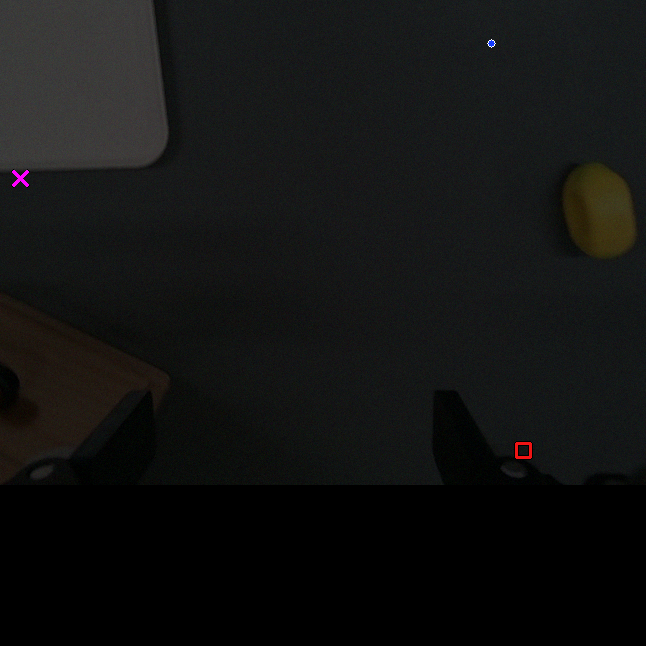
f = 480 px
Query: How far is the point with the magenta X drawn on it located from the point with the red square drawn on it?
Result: ~59.6 cm.
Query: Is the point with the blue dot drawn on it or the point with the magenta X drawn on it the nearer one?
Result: The point with the blue dot drawn on it.
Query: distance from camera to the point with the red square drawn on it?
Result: ~51.7 cm.
